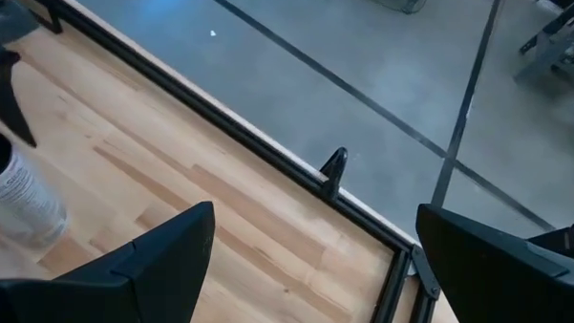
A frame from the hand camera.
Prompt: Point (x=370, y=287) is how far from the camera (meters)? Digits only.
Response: 0.44

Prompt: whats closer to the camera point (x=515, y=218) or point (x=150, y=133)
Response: point (x=150, y=133)

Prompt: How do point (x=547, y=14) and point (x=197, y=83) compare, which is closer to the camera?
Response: point (x=197, y=83)

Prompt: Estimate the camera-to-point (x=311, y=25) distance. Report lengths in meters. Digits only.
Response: 2.17

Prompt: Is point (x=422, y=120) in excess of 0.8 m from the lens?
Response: yes

